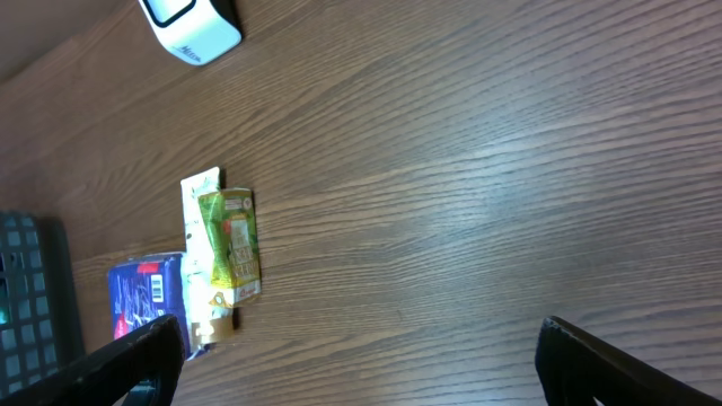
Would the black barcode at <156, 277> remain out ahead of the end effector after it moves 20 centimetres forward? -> yes
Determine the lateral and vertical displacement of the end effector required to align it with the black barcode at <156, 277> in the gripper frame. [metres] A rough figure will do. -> left by 0.25 and down by 0.20
